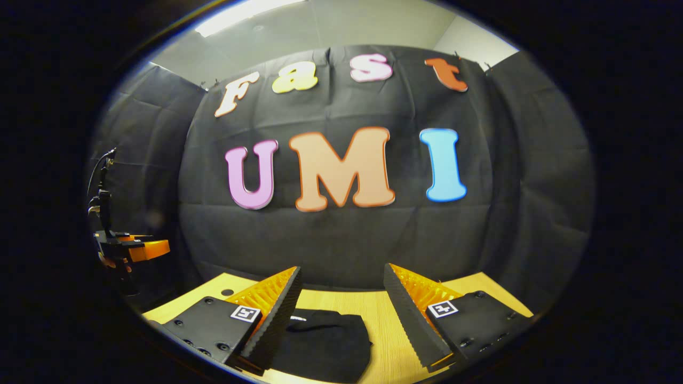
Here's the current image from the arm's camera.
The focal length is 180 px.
(1) Range to the surface at (403, 245)? Roughly is fine.
Solution: 0.57 m.
(2) What is the Euclidean distance between the surface at (276, 168) and the surface at (356, 323)? Roughly is fine.
Solution: 0.64 m.
(3) The surface at (308, 276) is how far from the camera? Roughly is fine.
Solution: 0.63 m.
(4) Let me check the distance from the surface at (403, 245) to the surface at (271, 91). Roughly is fine.
Solution: 0.94 m.
